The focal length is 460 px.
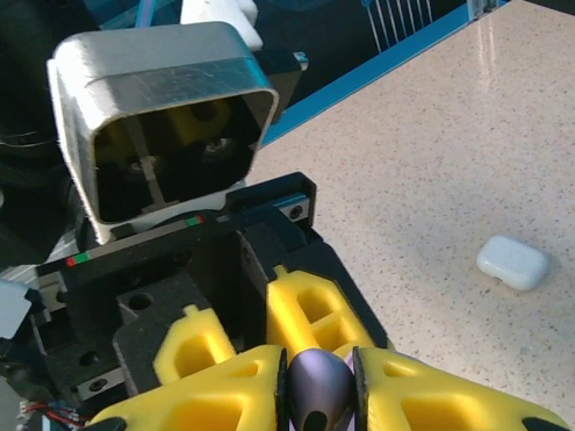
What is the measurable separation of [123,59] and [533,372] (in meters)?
0.396

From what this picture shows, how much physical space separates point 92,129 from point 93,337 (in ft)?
0.269

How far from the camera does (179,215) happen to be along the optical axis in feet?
0.506

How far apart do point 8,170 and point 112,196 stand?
4.25 inches

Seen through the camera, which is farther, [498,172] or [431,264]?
[498,172]

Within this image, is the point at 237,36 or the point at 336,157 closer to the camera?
the point at 237,36

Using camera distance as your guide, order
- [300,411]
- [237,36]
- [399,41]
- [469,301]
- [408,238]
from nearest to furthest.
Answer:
[300,411], [237,36], [469,301], [408,238], [399,41]

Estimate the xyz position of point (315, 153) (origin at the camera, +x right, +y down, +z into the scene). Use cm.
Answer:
(4.0, -8.8, 65.0)

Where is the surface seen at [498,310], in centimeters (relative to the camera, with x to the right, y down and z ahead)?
(19.4, 8.8, 40.8)

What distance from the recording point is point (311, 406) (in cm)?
8.1

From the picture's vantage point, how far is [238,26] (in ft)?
0.396

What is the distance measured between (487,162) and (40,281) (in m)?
0.503

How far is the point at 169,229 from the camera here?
5.67 inches

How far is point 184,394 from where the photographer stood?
7.1cm

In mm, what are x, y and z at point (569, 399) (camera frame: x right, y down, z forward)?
(220, 143, 343)

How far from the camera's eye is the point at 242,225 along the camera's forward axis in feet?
0.486

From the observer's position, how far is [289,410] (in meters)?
0.087

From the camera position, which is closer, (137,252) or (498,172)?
(137,252)

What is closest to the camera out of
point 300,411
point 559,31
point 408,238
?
point 300,411

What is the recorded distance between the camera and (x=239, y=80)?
0.096 metres

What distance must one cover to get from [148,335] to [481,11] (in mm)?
859

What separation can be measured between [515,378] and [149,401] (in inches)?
14.94

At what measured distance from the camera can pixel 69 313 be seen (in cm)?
13.2
